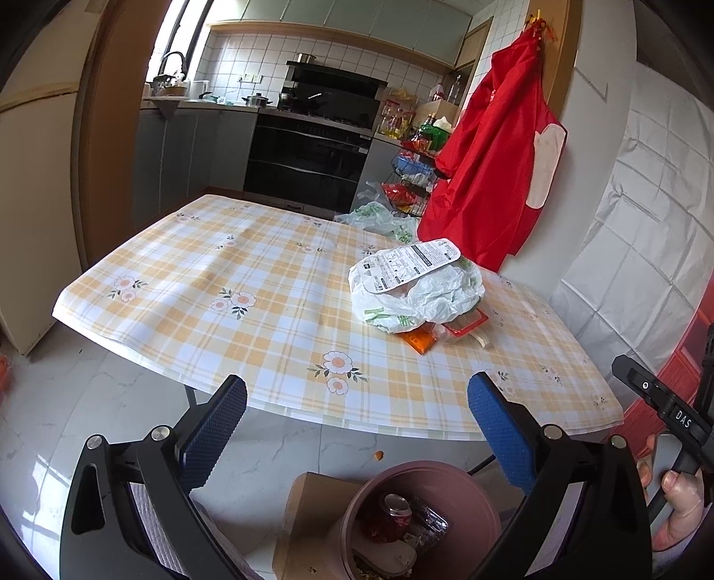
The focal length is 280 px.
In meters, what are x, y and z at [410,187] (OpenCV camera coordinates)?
(0.338, -0.662, 1.557)

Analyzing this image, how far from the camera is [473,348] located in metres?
0.464

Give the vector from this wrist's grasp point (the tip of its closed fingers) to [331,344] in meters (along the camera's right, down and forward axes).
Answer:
(-0.032, 0.032, 0.245)

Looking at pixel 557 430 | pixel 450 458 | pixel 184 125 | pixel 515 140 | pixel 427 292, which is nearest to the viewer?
pixel 557 430

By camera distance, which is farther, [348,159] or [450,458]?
[348,159]

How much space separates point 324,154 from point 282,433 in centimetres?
189.6

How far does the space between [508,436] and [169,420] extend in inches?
32.95

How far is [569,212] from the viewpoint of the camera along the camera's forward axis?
2.306ft

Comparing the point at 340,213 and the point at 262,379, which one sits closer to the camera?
the point at 262,379

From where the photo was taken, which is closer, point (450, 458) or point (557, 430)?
point (557, 430)

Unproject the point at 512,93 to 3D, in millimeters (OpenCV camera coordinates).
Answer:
(452, -585, 529)

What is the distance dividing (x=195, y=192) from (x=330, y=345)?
200.4 cm

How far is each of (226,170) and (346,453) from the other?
2.143m

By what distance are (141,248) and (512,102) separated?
0.997 metres

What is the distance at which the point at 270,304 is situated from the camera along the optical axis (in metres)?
0.404

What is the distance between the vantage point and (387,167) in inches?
75.03

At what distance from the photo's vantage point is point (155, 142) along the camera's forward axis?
3.321 feet

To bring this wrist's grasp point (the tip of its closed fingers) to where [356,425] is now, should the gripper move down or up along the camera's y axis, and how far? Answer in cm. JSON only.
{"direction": "down", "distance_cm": 11.3}

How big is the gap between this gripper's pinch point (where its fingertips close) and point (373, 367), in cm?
24.1

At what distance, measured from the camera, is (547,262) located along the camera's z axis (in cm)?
81.7

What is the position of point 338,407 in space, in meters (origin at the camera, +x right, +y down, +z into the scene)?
(-0.019, 0.126, 0.295)

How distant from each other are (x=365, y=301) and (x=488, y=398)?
0.336m

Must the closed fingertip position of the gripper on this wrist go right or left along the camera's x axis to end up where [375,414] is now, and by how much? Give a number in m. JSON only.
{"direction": "right", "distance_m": 0.025}

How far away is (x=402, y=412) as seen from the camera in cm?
31.2

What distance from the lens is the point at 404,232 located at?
1.369 metres

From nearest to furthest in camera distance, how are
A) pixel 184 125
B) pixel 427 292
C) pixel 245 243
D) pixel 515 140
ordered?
pixel 427 292
pixel 245 243
pixel 515 140
pixel 184 125

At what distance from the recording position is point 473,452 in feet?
2.648
